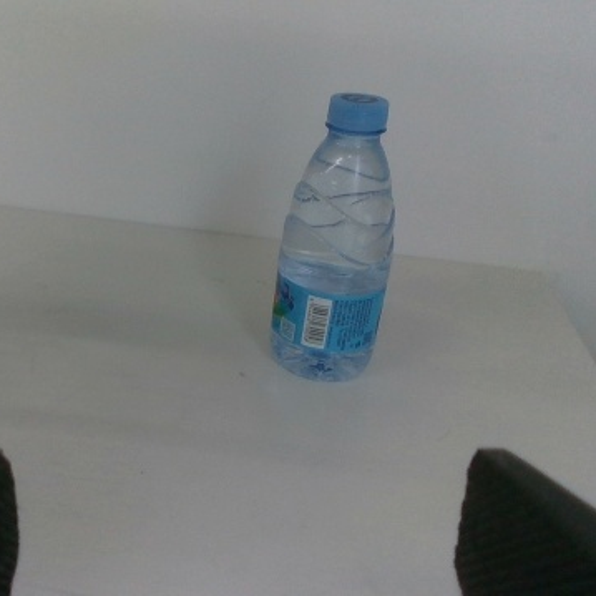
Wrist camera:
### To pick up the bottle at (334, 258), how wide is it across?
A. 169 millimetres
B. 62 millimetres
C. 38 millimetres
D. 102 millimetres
B. 62 millimetres

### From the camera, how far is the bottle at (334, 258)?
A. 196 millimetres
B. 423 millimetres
B. 423 millimetres

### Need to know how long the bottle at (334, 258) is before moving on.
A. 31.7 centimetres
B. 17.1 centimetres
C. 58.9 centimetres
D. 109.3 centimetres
B. 17.1 centimetres

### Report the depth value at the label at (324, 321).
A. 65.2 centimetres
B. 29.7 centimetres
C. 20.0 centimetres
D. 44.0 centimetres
D. 44.0 centimetres

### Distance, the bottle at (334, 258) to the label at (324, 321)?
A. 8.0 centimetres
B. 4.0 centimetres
B. 4.0 centimetres

